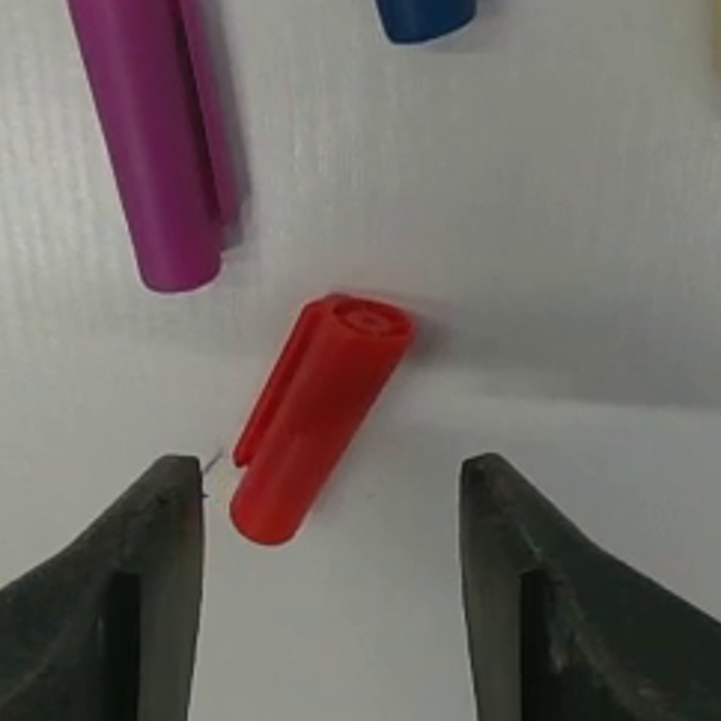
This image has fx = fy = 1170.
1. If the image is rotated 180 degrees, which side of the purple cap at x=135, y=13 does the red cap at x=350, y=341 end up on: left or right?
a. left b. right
a
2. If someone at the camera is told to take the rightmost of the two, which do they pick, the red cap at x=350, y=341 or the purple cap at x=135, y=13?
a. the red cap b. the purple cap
a
